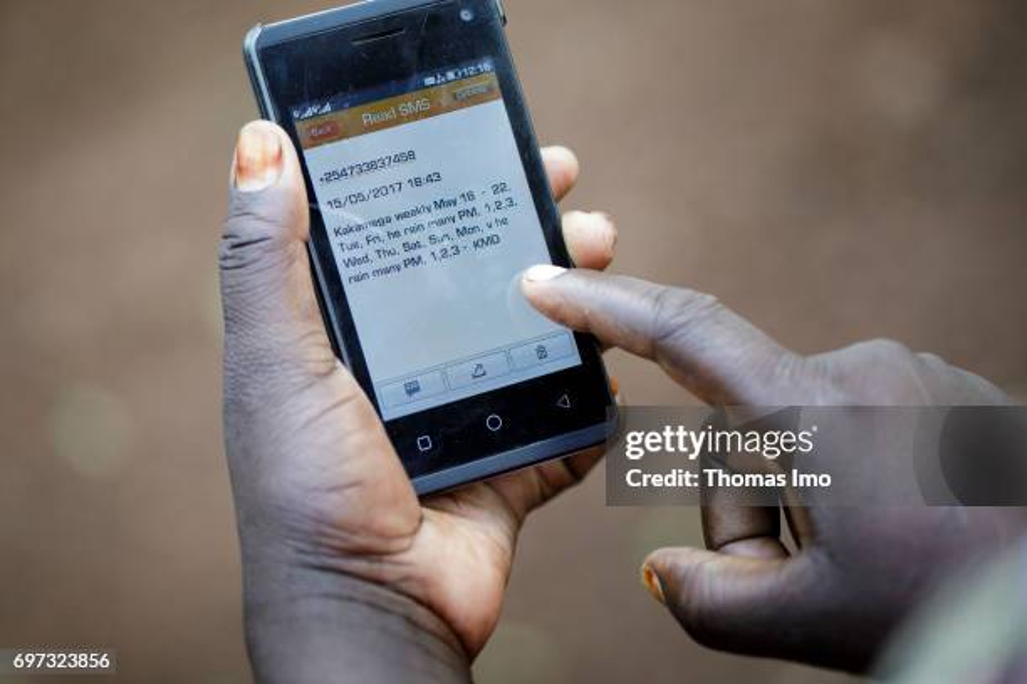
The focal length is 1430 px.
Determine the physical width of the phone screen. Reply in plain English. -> The phone screen is approximately 5.3 cm in width.
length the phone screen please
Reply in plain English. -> A ruler laid along the phone screen would read about 8.4 cm.
